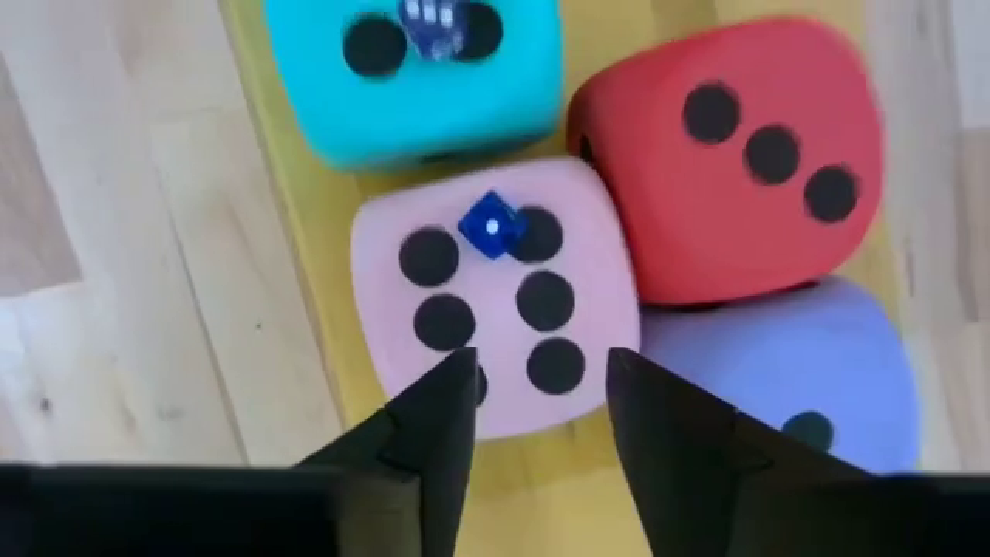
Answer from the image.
Say whether the tiny blue die at (491, 228) is left of the gripper. (yes/no)

Yes

Depth of the tiny blue die at (491, 228) from the viewer (inches)? Roughly is fine. Leave out the unit.

5

